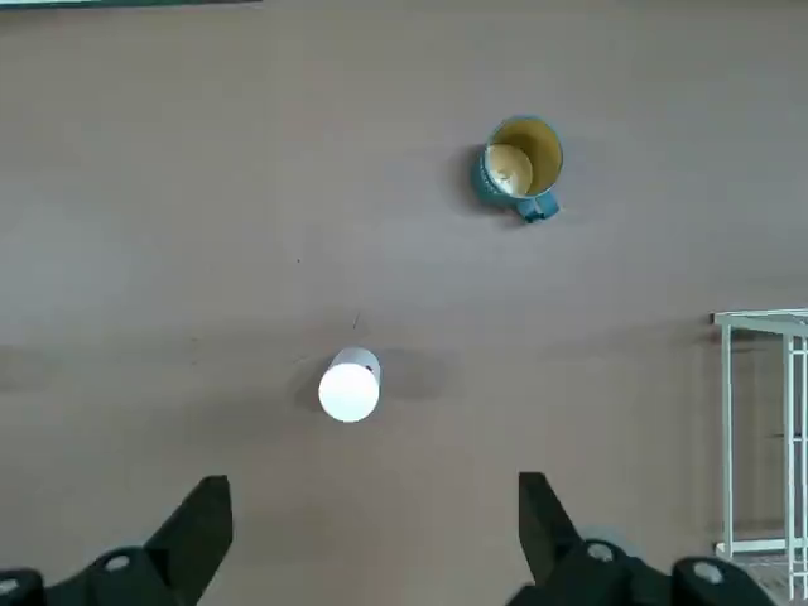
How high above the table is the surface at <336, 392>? It's 108 millimetres up.
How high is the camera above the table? The camera is at 576 millimetres.
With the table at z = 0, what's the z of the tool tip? The drop is 424 millimetres.
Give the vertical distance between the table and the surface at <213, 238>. It's 0 millimetres up.
